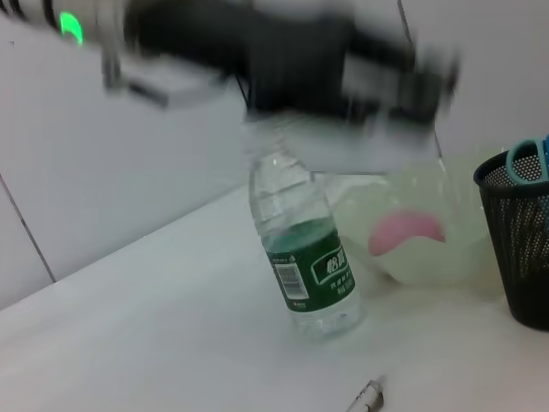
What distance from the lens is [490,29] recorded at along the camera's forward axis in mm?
604

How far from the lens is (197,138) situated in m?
1.01

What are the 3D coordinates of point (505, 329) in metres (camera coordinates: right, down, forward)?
(0.156, 0.083, 0.413)

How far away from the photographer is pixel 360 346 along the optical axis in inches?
17.90

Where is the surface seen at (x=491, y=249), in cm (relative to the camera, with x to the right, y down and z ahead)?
(15.6, 3.1, 44.0)

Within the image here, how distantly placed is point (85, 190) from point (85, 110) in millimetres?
117

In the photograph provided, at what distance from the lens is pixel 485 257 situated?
45.0cm

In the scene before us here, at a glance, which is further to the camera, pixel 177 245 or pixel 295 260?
pixel 177 245

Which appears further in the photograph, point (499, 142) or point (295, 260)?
point (499, 142)

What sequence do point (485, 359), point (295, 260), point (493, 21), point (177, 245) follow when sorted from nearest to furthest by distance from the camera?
point (485, 359)
point (295, 260)
point (493, 21)
point (177, 245)

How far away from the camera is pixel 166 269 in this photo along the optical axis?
2.558ft

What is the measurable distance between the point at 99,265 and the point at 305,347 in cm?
50.3

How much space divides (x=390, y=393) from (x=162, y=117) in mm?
684

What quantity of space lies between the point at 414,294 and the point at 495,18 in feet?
0.94

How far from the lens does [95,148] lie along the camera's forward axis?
3.027 feet

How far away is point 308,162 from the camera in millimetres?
971

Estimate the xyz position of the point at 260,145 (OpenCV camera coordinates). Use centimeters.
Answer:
(-1.0, -4.4, 44.6)

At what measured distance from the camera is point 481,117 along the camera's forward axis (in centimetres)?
66.0

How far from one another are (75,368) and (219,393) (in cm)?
20.1

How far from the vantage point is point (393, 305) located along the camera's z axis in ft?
1.63

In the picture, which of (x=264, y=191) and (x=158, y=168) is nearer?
(x=264, y=191)

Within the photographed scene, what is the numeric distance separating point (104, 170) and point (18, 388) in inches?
16.02

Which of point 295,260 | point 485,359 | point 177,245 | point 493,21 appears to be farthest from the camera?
point 177,245
